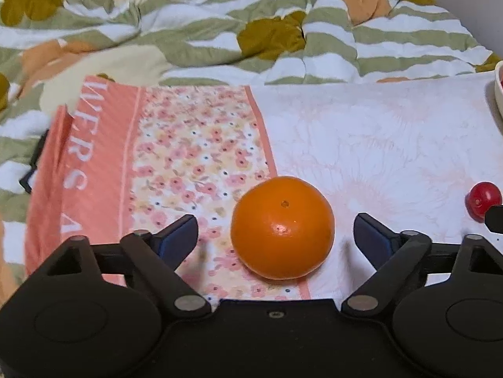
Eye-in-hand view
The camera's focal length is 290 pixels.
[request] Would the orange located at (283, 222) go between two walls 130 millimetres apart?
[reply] Yes.
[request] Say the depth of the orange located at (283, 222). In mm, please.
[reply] 143 millimetres.
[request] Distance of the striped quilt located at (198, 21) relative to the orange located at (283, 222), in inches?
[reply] 24.7 inches.
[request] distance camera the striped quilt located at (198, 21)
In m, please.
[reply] 0.631 metres.
